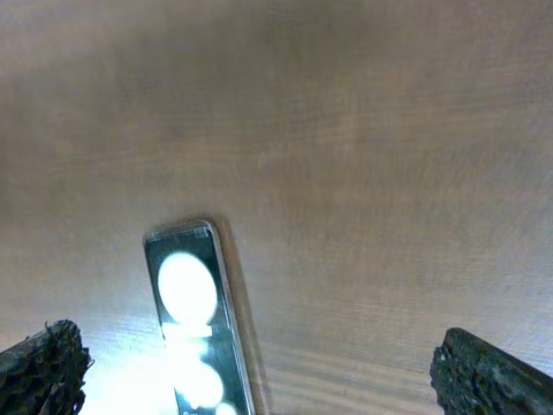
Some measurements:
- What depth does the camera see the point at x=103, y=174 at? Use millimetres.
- 319 millimetres from the camera.
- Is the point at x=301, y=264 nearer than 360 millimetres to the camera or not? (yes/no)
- yes
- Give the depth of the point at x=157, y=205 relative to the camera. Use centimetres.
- Approximately 29.6 centimetres.
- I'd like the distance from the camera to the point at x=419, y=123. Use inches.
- That's 8.2 inches.
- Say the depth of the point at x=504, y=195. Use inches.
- Depth: 7.7 inches.
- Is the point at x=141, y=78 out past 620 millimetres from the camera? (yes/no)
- no
